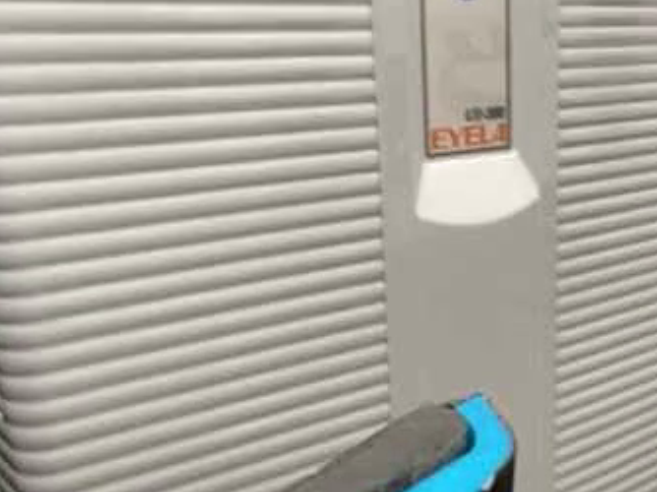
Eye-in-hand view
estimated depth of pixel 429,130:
11 inches
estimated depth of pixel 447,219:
12 inches
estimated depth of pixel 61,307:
9 inches
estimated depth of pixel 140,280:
10 inches
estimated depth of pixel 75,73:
9 inches
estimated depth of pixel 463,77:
12 inches
